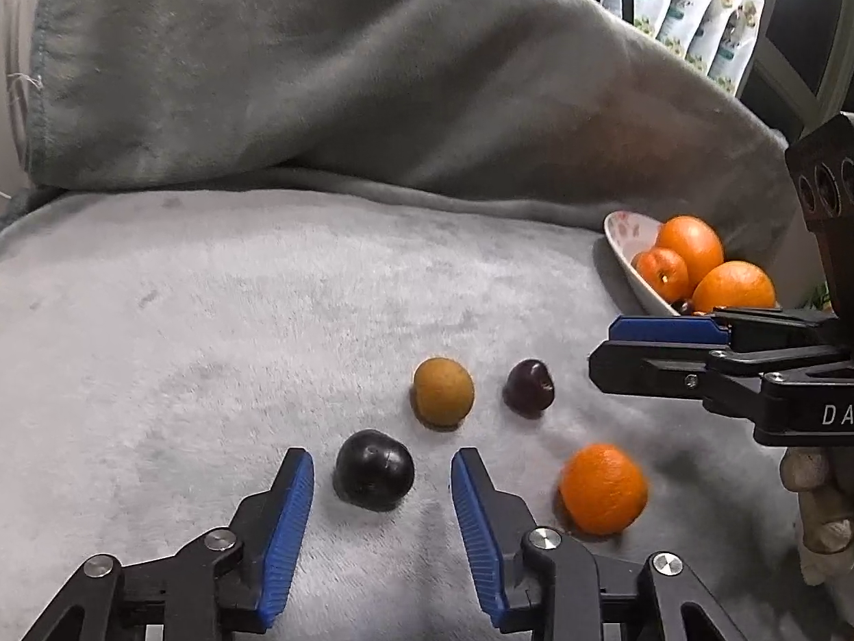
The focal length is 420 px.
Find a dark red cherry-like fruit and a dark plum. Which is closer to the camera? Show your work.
Dark red cherry-like fruit: pixel (530, 387), depth ~ 17.5 cm
Dark plum: pixel (374, 469), depth ~ 13.4 cm
Depths: 13.4 < 17.5
Answer: dark plum
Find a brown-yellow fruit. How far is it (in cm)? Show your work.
Pixel: (444, 393)
Edge pixels: (442, 357), (442, 431)
Size in pixels = 431 - 357 = 74 px
Real size ~ 3.0 cm
Depth = focal length * real size / size in pixels = 420 * 3.0 / 74 = 17.0 cm
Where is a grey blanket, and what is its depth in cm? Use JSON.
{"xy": [118, 376], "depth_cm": 15.3}
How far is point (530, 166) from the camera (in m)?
0.298
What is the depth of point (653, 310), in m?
0.246
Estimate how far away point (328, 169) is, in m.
0.286
